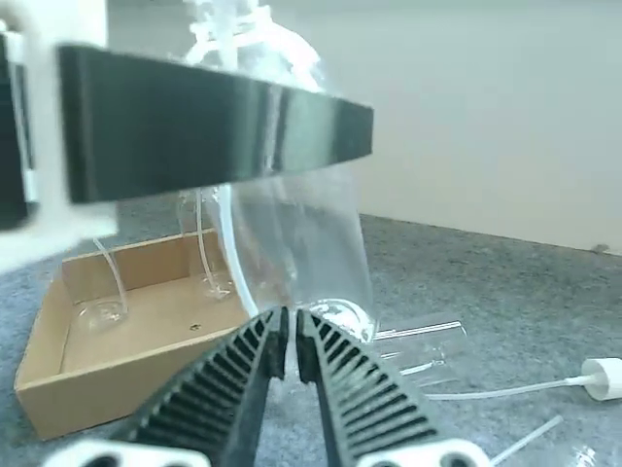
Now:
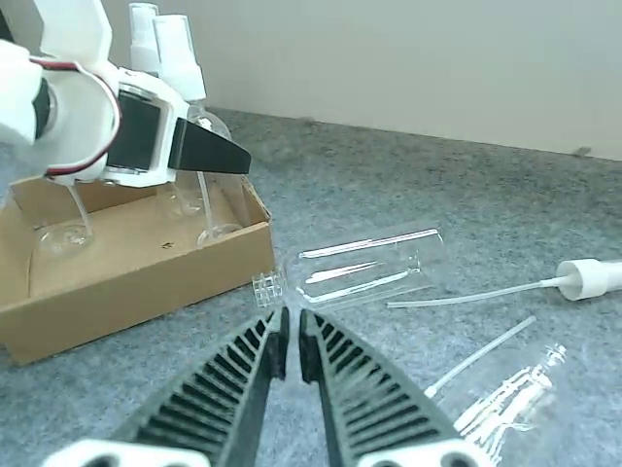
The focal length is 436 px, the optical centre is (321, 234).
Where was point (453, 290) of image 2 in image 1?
[477, 384]
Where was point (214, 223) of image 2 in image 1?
[241, 307]
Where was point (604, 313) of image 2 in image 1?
out of view
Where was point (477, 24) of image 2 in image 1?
[493, 131]
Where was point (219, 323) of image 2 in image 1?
hidden
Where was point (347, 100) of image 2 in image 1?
[371, 193]
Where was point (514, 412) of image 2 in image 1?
out of view
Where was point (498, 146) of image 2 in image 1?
[517, 241]
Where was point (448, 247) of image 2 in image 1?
[471, 340]
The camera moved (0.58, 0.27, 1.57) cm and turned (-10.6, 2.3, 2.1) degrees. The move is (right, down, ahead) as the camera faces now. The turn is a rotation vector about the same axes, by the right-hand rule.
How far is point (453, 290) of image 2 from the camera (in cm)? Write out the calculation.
Same point in image 1: (477, 384)
Lens distortion: small
Corrected for the turn = (477, 384) rotated by (10.6, -2.3, -2.1) degrees = (455, 292)
Disparity in x = 455 - 453 = 2 px, too small to triangulate
Depth: about 26.7 cm
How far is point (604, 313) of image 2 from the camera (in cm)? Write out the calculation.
Same point in image 1: out of view, so can't triangulate
Depth: about 24.7 cm
